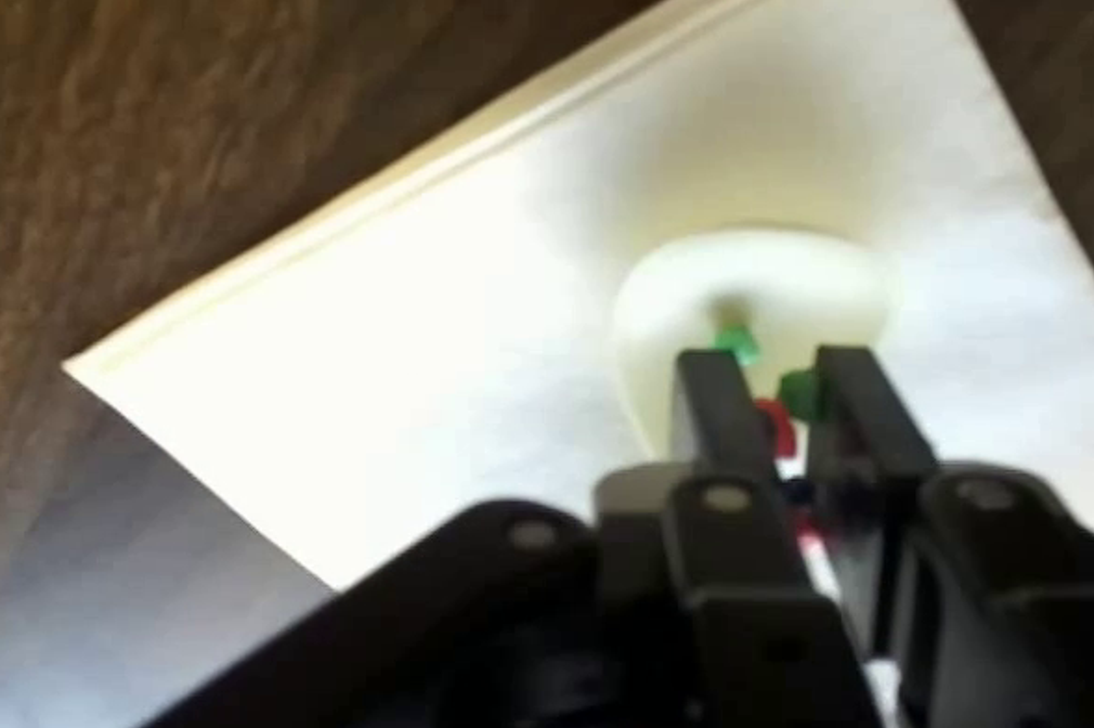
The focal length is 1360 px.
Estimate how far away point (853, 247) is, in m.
0.18
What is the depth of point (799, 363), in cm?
18.8
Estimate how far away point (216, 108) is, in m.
0.16
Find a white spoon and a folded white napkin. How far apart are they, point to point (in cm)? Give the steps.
White spoon: pixel (795, 273), depth ≈ 17.9 cm
Folded white napkin: pixel (439, 364), depth ≈ 19.2 cm
Offset in the image plane ≈ 4.9 cm
Depth offset = 19.2 - 17.9 = 1.3 cm
Distance = √(offset in the image plane² + depth offset²) = √(4.9² + 1.3²) = 5.1 cm
